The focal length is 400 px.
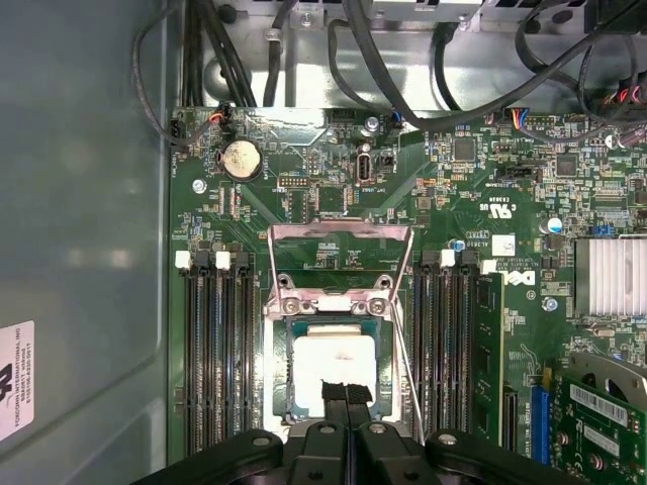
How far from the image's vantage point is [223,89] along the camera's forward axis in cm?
23.8

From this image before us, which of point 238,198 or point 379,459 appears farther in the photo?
point 238,198

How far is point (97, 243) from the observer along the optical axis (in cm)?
15.5

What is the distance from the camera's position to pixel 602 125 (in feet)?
0.73

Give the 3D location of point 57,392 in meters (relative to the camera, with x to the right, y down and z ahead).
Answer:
(-0.087, 0.048, 0.130)

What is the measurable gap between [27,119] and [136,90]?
0.08 metres

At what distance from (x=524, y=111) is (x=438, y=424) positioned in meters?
0.17

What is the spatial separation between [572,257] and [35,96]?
257 mm

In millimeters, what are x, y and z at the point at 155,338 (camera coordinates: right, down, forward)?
(-88, 48, 210)

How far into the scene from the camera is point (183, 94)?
0.23 meters

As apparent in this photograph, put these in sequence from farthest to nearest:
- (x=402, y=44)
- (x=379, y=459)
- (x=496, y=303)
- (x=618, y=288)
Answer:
(x=402, y=44)
(x=618, y=288)
(x=496, y=303)
(x=379, y=459)

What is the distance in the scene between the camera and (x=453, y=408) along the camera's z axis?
0.729ft

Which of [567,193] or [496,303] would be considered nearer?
[496,303]

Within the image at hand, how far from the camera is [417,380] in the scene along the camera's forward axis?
0.728 ft

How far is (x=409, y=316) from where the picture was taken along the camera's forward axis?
22.3cm

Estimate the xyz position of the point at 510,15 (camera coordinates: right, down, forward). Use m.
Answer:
(0.112, -0.139, 0.236)

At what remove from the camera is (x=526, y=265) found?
0.23 m

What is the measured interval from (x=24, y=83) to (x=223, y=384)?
16.5cm

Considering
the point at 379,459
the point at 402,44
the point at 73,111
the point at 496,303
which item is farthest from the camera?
the point at 402,44

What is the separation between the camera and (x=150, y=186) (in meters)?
0.20

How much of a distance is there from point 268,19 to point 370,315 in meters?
0.18

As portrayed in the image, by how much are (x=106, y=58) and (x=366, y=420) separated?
16.8cm
